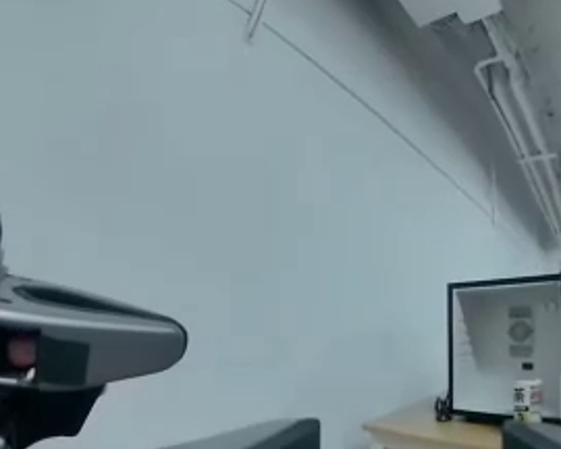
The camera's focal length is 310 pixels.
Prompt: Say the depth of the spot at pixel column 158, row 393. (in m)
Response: 0.755 m

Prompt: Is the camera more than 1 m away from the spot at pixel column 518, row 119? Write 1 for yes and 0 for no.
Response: 1

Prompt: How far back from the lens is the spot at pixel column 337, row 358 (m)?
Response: 1.113 m

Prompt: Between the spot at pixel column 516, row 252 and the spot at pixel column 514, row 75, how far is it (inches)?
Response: 93.1 in

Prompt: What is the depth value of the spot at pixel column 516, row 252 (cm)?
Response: 311.4 cm

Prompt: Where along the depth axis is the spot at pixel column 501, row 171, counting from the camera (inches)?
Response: 121.9 in

